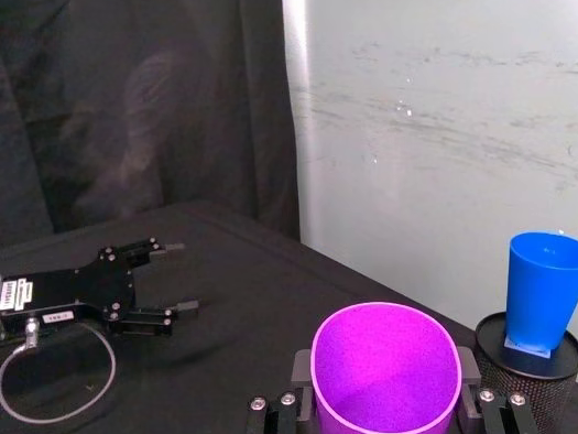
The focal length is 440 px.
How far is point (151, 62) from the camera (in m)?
0.762
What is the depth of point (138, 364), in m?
0.459
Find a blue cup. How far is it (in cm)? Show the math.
Location: (536, 313)
Edges: (547, 351), (554, 233)
Apparent span = √((554 − 547)² + (351 − 233)²) = 118 px
Actual span ≈ 9.6 cm
Distance from the camera = focal length × actual span ÷ apparent span = 440 × 9.6 ÷ 118 = 35.8 cm
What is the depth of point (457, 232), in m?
0.829
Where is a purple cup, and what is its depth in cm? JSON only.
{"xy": [385, 362], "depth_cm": 17.2}
